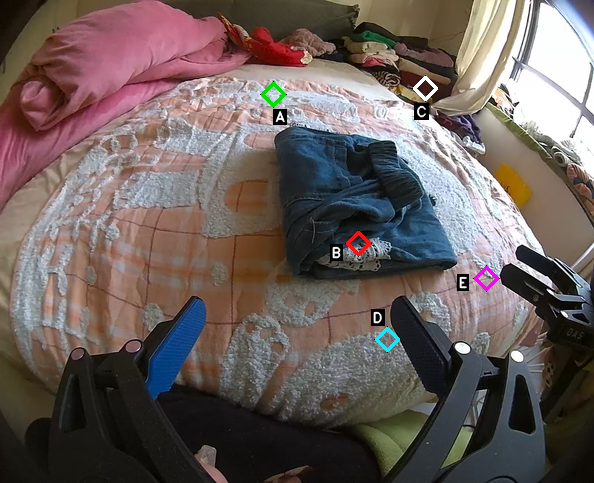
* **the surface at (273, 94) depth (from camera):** 47.1 centimeters
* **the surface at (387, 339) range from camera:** 17.6 centimeters
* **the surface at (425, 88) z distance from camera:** 132.0 centimeters
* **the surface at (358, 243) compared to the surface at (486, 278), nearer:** the surface at (358, 243)
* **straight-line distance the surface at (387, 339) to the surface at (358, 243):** 9.1 centimeters
